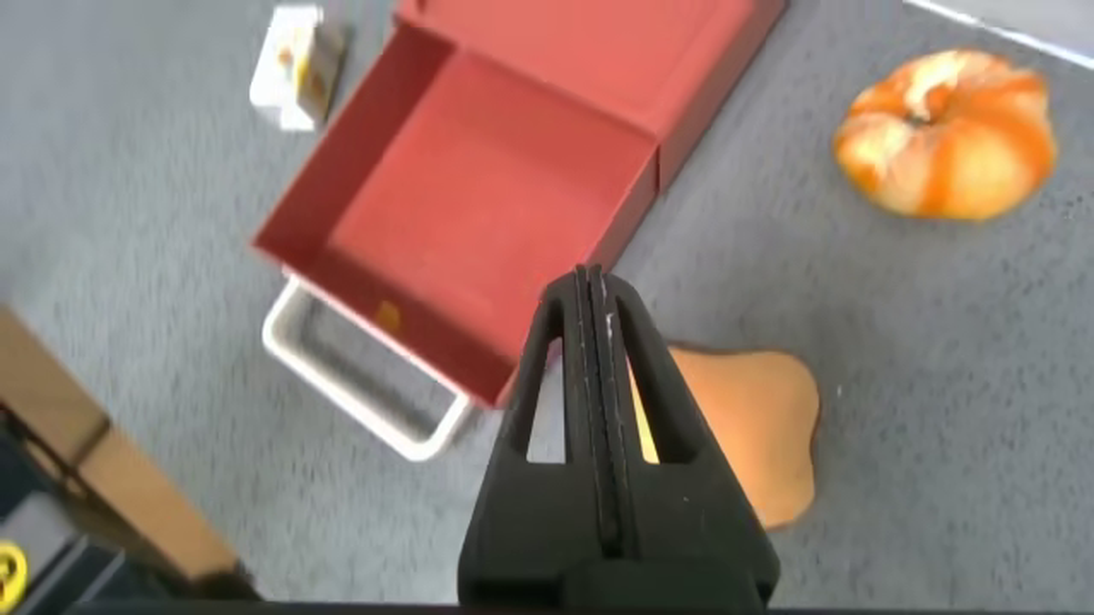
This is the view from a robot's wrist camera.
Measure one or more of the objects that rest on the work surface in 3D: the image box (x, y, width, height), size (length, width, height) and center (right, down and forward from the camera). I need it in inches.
1. peeled tangerine: [834, 50, 222, 170]; [4.1, 3.8, 1.9]; [8.8, -3.7, 12.5] in

